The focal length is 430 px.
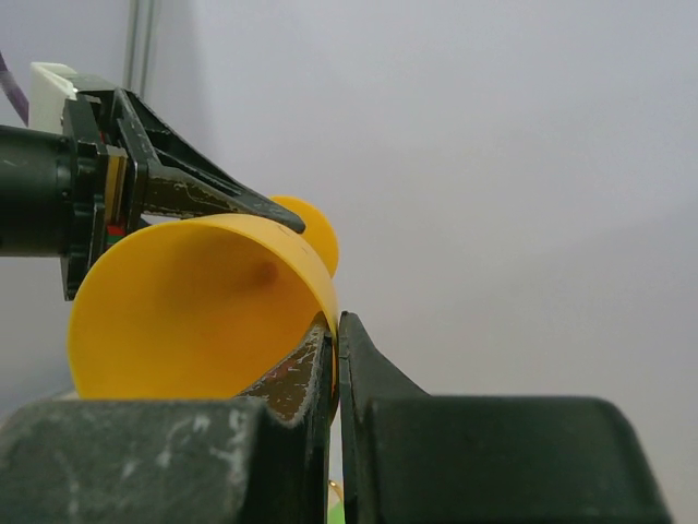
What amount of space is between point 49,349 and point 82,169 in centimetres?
72.5

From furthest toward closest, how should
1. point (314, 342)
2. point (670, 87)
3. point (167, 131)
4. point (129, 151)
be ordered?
point (670, 87)
point (167, 131)
point (129, 151)
point (314, 342)

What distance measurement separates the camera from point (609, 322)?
53.7 centimetres

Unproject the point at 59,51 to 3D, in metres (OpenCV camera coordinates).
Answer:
(-0.425, -0.314, 0.621)

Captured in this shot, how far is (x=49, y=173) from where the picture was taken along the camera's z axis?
0.174 metres

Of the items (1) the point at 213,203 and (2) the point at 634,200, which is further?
(2) the point at 634,200

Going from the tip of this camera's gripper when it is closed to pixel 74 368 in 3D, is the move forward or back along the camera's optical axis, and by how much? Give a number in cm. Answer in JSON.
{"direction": "back", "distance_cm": 2.3}

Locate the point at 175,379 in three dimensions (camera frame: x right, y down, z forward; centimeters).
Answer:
(-6.5, 4.2, 15.9)

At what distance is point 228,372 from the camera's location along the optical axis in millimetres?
174

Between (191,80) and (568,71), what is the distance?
0.573 m

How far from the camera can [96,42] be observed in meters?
0.666

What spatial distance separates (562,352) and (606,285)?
103 mm

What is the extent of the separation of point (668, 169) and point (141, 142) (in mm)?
558

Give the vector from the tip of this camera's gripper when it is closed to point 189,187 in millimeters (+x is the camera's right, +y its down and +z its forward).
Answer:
(-61, -52, 25)

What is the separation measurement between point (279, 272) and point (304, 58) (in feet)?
1.793

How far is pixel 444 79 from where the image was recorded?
570 mm

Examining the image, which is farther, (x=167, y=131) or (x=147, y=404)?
(x=167, y=131)

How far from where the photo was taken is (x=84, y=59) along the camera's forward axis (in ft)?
2.153

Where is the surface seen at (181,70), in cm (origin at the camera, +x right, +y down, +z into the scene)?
(-28.3, -33.0, 71.7)

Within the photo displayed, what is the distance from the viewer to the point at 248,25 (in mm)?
662

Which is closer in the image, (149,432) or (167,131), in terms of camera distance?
(149,432)

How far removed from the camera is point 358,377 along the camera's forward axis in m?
0.090

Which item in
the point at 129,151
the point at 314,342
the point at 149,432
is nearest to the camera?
the point at 149,432

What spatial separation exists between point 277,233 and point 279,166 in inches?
22.08

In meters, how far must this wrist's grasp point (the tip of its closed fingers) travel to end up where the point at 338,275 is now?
0.519

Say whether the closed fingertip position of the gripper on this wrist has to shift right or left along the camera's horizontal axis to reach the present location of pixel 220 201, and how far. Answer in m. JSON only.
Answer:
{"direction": "left", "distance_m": 0.052}

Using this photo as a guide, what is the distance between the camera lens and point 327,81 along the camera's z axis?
0.628 metres
